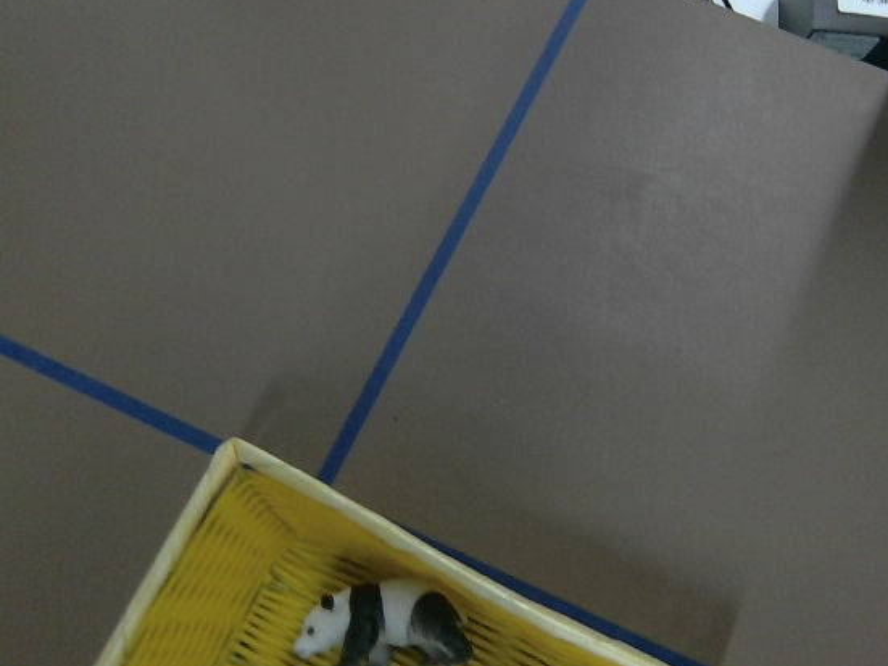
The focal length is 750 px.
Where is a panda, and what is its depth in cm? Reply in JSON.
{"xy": [384, 616], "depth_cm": 38.2}
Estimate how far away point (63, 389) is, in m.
0.44
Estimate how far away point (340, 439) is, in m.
0.44
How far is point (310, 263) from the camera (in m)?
0.47
